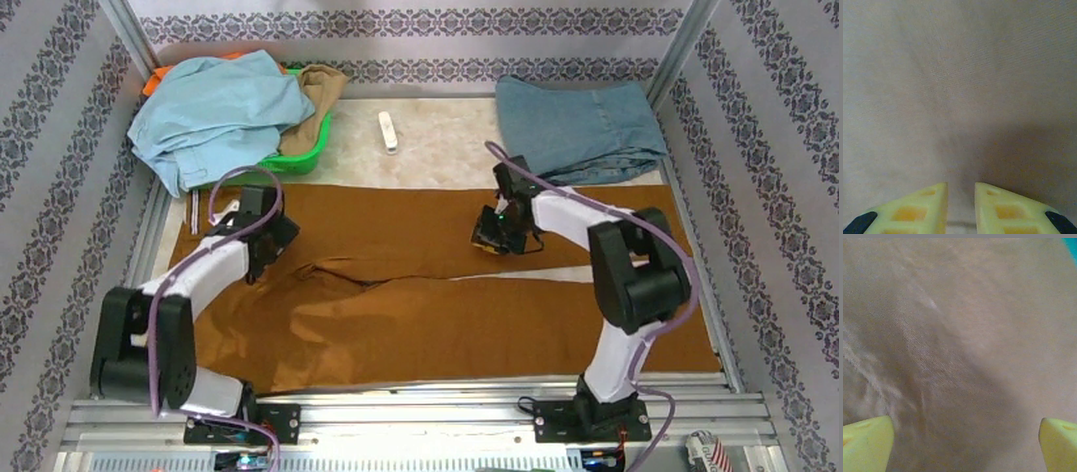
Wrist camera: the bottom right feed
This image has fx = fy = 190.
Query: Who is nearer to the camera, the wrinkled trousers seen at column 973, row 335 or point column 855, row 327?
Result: point column 855, row 327
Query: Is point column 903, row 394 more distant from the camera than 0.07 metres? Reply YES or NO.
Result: YES
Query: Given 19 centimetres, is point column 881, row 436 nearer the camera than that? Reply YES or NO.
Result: YES
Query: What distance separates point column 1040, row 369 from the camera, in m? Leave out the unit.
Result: 0.180
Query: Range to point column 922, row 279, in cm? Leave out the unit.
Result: 14.5
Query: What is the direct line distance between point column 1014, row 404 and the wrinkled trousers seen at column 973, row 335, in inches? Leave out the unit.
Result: 2.9
